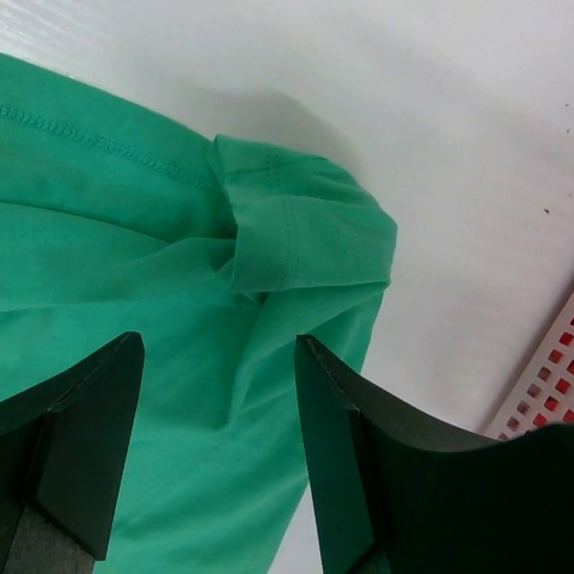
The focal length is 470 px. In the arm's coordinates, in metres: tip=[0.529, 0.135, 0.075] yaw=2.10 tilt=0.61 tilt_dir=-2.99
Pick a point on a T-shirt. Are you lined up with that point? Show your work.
T-shirt: pixel (31, 218)
Going straight down, the gripper lands at: (191, 294)
Gap right in the image ≈ -0.058 m
Gap up in the image ≈ 0.035 m
Image right, in the arm's axes = (cos(yaw), sin(yaw)) = (cos(2.10), sin(2.10)) = (-0.505, 0.863)
Image up, in the arm's axes = (-sin(yaw), cos(yaw)) = (-0.863, -0.505)
Move = gap right * image right + gap up * image up = -0.058 * (-0.505, 0.863) + 0.035 * (-0.863, -0.505) = (-0.001, -0.068) m
Target = tip + move = (0.529, 0.135) + (-0.001, -0.068) = (0.528, 0.067) m
Distance to move = sqrt((-0.001)^2 + (-0.068)^2) = 0.068 m
Lined up (within 0.02 m)? 0.068 >= 0.02, so no
